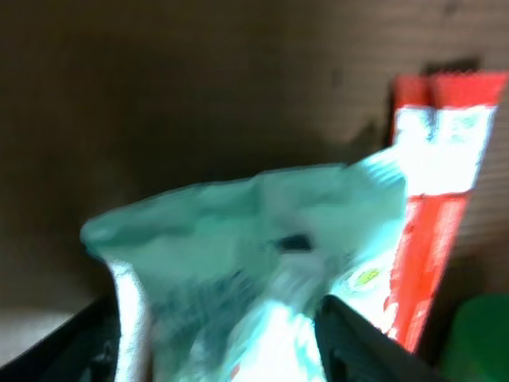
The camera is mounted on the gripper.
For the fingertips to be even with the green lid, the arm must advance 1.3 centimeters.
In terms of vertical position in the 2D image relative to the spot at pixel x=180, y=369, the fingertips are further up.
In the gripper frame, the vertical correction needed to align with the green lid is 3.0 centimeters down.
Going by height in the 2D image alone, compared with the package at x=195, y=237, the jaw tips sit lower.
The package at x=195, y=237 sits 2.7 centimeters from the gripper's fingertips.
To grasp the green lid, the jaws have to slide right.
